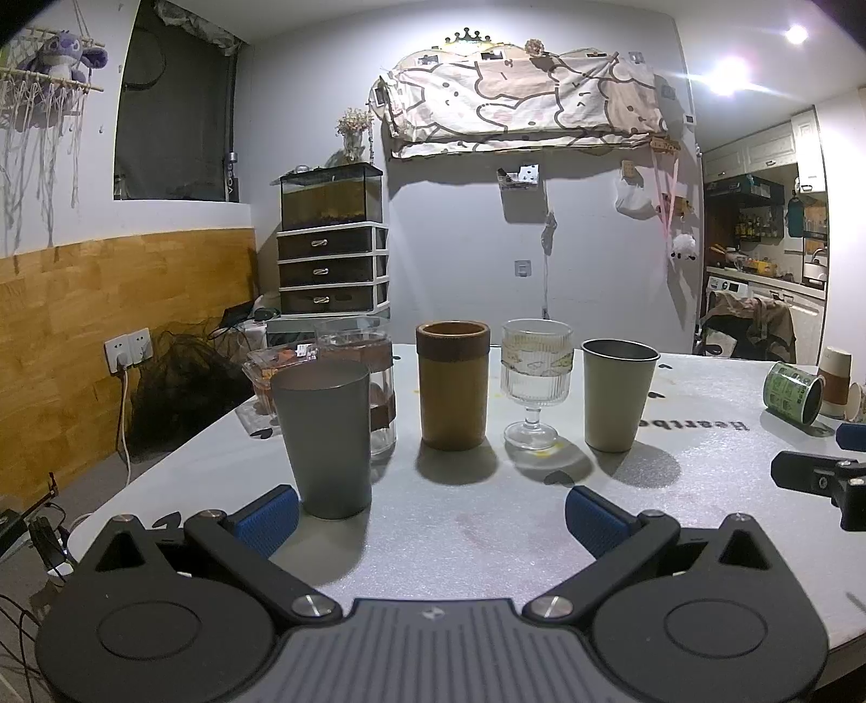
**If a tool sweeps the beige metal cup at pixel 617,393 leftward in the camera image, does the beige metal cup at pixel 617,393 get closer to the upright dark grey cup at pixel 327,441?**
yes

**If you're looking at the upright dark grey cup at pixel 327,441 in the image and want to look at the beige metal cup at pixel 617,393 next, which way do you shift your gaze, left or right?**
right

